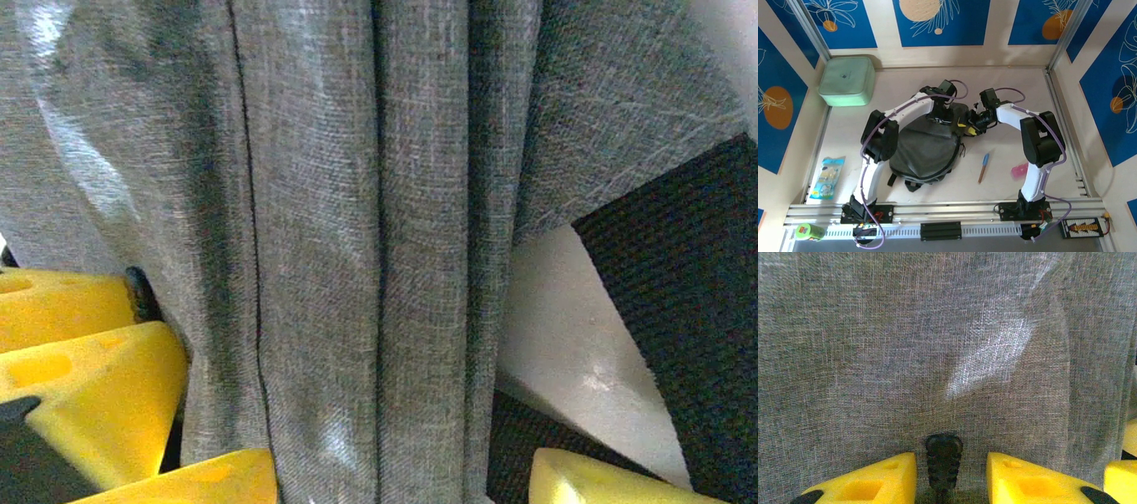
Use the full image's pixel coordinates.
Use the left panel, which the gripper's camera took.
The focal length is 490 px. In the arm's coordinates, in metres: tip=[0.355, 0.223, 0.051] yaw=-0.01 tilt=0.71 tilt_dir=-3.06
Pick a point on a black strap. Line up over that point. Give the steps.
Black strap: at (711, 311)
Going straight down, the gripper lands at: (403, 473)
Gap right in the picture ≈ 0.036 m
Gap up in the picture ≈ 0.036 m
Picture right, in the arm's axes = (cos(yaw), sin(yaw)) = (cos(-0.01), sin(-0.01)) = (1.000, -0.010)
Picture up, in the arm's axes = (-sin(yaw), cos(yaw)) = (0.010, 1.000)
Move = gap right * picture right + gap up * picture up = 0.036 * (1.000, -0.010) + 0.036 * (0.010, 1.000) = (0.036, 0.036) m
New position = tip + move = (0.355, 0.223) + (0.036, 0.036) = (0.391, 0.259) m
Distance to move = sqrt(0.036^2 + 0.036^2) = 0.051 m
Lined up before the move (within 0.02 m)? 0.051 >= 0.02, so no
